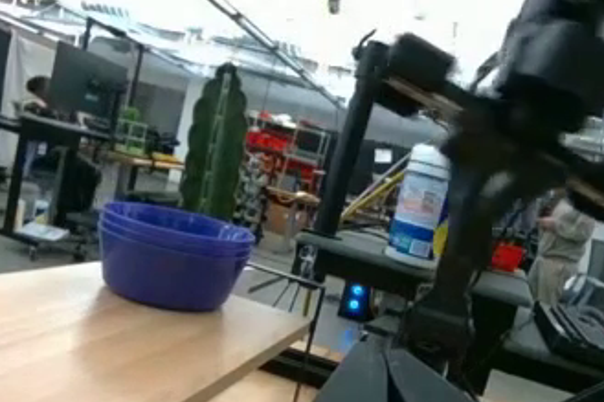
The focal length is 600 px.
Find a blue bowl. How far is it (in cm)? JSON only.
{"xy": [169, 279], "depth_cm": 43.4}
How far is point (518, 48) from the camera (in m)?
0.335
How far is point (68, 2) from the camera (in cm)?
384.1
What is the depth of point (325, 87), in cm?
391.8
